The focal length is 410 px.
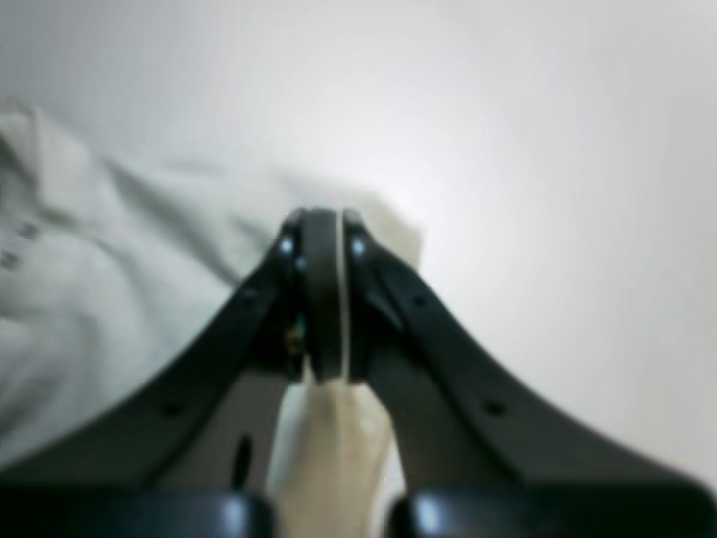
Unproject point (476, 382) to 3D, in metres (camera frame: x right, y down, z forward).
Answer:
(0.018, 0.017, 0.063)

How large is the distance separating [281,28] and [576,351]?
0.232 meters

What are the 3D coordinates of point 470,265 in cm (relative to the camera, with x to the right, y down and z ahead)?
(4.9, -0.1, 18.4)

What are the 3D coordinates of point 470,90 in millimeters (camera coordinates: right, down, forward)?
(58, -93, 217)

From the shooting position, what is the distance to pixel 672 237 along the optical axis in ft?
0.608

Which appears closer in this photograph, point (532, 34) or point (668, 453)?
point (668, 453)

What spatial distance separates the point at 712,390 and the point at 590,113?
13.5cm

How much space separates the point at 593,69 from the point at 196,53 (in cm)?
22.0

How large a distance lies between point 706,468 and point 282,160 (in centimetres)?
21.7

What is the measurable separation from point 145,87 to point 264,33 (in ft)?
0.249

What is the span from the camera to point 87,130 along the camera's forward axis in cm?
22.0

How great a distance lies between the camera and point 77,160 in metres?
0.213

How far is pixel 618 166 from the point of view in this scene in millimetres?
198

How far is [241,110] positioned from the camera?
218 millimetres

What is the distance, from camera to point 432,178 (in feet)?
0.652

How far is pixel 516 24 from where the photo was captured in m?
0.235

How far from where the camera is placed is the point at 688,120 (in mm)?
207

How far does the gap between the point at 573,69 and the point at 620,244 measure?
3.95 inches

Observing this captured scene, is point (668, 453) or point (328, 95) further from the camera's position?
point (328, 95)

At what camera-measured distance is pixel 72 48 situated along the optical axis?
0.801 feet
